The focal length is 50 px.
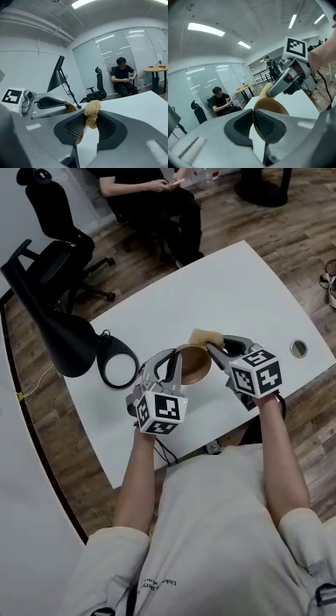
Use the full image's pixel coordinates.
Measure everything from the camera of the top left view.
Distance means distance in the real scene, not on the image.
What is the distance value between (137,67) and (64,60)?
8.818ft

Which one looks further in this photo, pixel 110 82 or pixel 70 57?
pixel 70 57

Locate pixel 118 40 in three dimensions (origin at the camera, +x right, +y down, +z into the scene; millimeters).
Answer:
(1122, -1512, 1302)

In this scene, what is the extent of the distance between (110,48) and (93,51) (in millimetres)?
648

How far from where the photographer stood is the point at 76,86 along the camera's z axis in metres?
2.12

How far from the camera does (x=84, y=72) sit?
85.68 inches

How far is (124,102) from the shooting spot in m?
0.32

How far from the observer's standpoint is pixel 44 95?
0.16 m

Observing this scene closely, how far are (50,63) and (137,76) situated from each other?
285.9 cm

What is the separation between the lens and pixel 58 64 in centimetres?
38.2

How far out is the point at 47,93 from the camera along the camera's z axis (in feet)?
0.57

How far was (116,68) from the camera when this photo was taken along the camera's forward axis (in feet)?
3.62

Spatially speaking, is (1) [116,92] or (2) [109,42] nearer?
(1) [116,92]

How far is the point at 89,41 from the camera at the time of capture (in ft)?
5.86

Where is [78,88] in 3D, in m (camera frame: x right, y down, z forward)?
(-0.232, 0.172, 2.178)

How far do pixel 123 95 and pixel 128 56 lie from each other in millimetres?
1416

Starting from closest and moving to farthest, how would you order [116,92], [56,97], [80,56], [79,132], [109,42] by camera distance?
[79,132] → [56,97] → [116,92] → [109,42] → [80,56]
